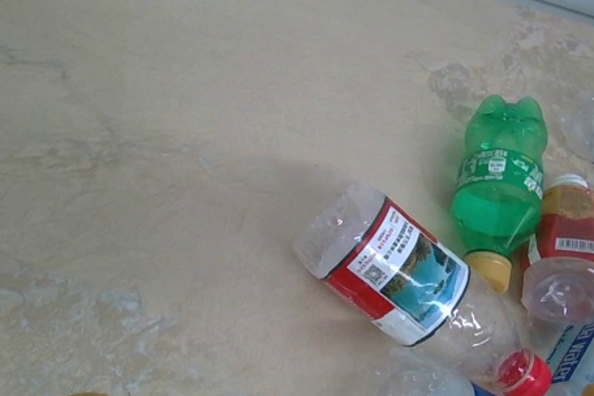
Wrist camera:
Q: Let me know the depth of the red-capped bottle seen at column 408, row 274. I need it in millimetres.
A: about 272 millimetres
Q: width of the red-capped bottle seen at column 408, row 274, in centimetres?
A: about 5.8 centimetres
